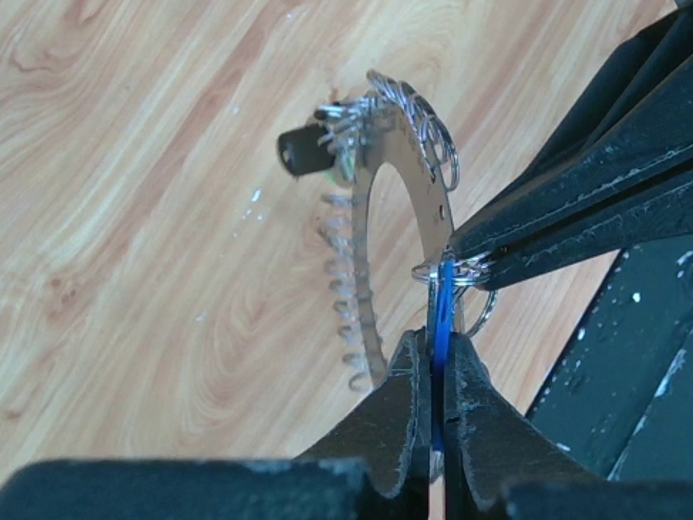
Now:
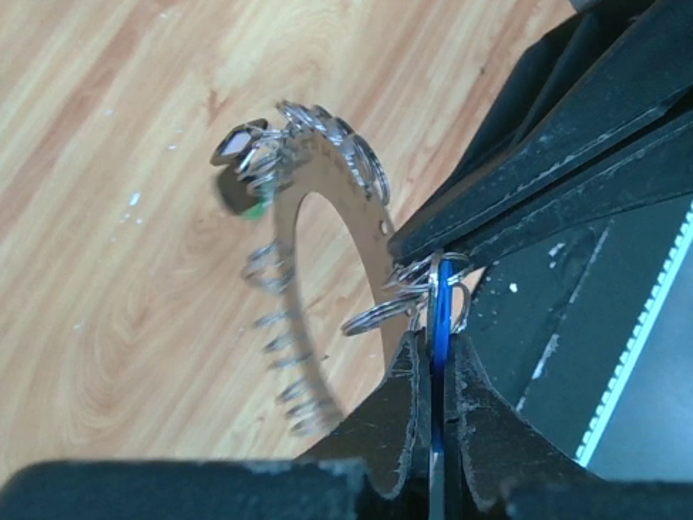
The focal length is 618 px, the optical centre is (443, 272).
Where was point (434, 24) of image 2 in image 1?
[558, 18]
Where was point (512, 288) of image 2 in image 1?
[636, 298]
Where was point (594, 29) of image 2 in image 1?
moved
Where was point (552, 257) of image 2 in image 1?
[680, 265]
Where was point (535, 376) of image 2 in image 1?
[658, 394]
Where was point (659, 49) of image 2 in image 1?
moved
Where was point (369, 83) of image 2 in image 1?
[489, 80]
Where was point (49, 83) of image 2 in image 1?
[182, 83]
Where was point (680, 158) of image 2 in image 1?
moved
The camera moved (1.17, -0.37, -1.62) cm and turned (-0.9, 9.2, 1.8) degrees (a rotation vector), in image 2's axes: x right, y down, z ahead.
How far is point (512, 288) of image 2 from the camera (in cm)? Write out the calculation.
Match in image 1: (636, 298)
Lens distortion: small
Without the rotation = (636, 298) rotated by (0.9, -9.2, -1.8) degrees = (532, 283)
Shift in x = 532 - 512 = 20 px
Pixels from centre = 532 - 443 = 89 px
Depth = (focal length × move right - pixels from centre × move ahead) / shift = (618 × 1.17 - 89 × (-1.62)) / 20 = (723.06 - (-144.18)) / 20 = 867.24 / 20 = 43.4 cm
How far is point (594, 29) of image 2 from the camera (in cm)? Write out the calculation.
Match in image 1: it moved, so can't triangulate
Depth ≈ 15.6 cm
